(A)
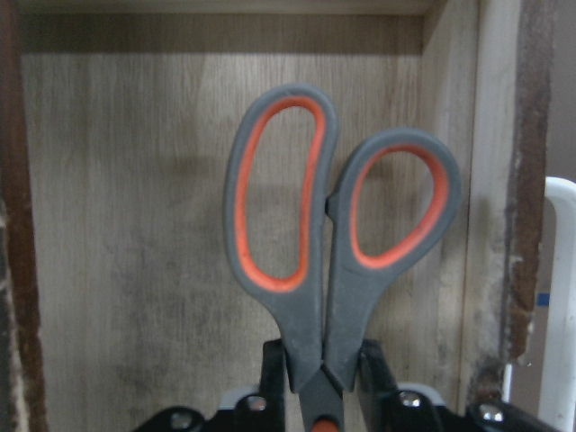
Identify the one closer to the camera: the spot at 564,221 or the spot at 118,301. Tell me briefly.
the spot at 564,221
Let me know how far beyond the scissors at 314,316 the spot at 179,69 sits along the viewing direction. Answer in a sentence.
The gap is 47 mm.
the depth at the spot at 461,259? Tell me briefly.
Maybe 157 mm.
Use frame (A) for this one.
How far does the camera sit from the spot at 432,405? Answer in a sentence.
The camera is 111 mm from the spot at 432,405.
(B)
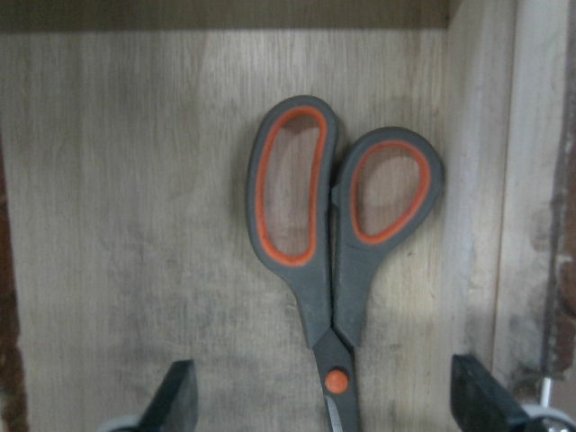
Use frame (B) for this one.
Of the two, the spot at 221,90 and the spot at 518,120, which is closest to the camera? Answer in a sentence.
That's the spot at 518,120.
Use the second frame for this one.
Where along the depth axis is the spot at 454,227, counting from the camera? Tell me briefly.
About 160 mm from the camera.
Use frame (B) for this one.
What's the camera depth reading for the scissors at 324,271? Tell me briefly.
171 mm or so.
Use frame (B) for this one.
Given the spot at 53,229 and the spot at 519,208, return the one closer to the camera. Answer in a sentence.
The spot at 519,208 is closest.
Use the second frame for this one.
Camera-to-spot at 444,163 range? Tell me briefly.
Depth: 169 mm.
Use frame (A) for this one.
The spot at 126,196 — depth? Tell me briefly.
Maybe 196 mm.
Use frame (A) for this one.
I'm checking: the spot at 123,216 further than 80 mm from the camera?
yes
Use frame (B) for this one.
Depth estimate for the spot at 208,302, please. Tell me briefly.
Approximately 185 mm.
